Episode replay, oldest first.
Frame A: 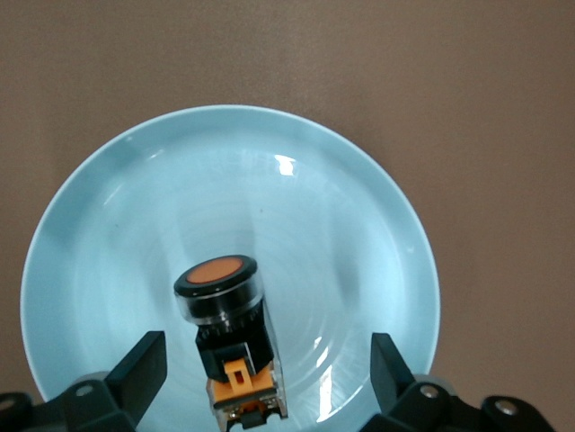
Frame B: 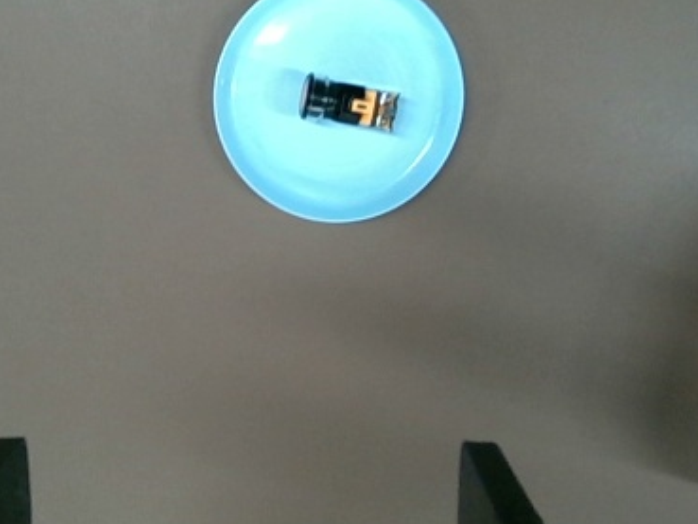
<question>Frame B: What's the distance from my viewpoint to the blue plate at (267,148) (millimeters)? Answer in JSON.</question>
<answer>{"answer_mm": 560}</answer>
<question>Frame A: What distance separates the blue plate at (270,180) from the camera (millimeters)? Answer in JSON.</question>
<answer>{"answer_mm": 163}</answer>
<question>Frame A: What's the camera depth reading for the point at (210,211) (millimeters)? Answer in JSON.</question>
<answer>{"answer_mm": 163}</answer>
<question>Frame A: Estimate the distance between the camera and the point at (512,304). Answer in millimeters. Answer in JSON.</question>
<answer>{"answer_mm": 184}</answer>
